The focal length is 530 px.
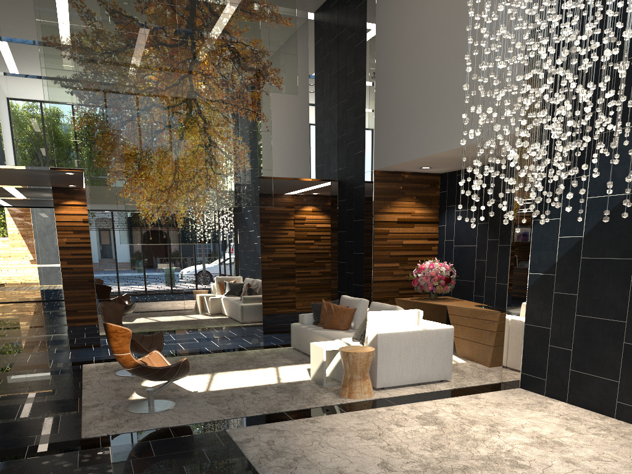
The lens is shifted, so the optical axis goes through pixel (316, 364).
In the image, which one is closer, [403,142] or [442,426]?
[442,426]

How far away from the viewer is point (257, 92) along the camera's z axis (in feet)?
26.6

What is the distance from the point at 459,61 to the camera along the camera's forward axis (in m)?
6.51

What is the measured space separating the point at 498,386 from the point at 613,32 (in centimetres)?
355

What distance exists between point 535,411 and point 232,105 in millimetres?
6183

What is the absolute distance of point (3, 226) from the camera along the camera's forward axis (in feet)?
51.4

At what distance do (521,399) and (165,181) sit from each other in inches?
228

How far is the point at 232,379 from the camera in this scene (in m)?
6.56

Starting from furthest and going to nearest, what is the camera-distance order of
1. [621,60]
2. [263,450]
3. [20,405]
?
[20,405], [621,60], [263,450]

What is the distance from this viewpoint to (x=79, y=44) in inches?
279

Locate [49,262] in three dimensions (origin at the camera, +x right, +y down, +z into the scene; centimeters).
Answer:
(-819, -314, 1633)

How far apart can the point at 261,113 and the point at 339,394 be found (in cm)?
494

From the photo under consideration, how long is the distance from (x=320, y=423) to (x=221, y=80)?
577 centimetres

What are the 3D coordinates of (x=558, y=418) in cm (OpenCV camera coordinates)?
(228, 51, 501)

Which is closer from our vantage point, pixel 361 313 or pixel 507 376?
pixel 507 376

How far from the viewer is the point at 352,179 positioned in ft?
30.6

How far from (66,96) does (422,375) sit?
600cm

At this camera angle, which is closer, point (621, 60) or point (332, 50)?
point (621, 60)

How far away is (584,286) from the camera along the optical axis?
516 cm

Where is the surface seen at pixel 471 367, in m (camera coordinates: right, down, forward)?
(2.08, 0.04, 7.11)

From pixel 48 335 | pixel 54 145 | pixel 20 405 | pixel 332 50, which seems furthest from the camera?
pixel 48 335

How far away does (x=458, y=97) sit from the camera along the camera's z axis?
6.58 meters

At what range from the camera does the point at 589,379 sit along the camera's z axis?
17.1ft
